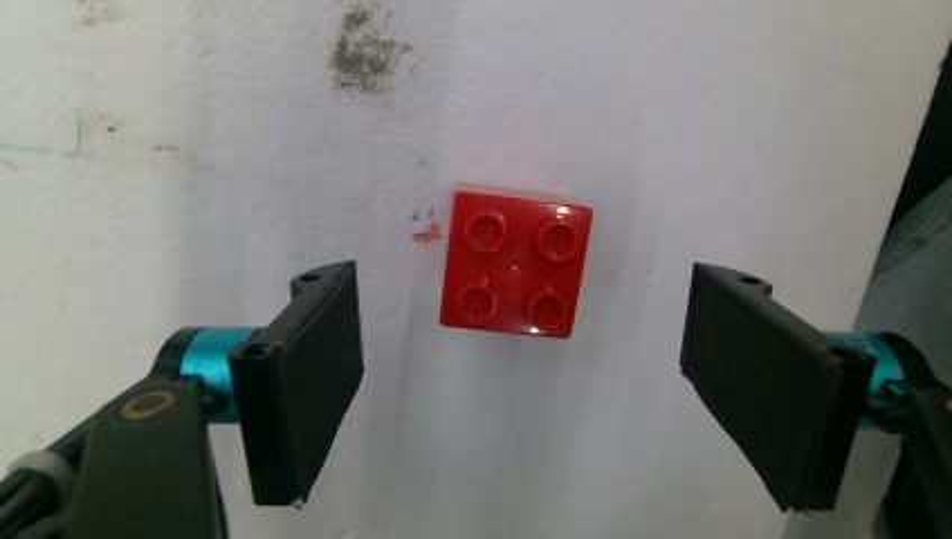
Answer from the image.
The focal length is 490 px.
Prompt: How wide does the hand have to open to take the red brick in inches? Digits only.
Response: 1.2

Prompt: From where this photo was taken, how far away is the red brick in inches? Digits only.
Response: 4.3

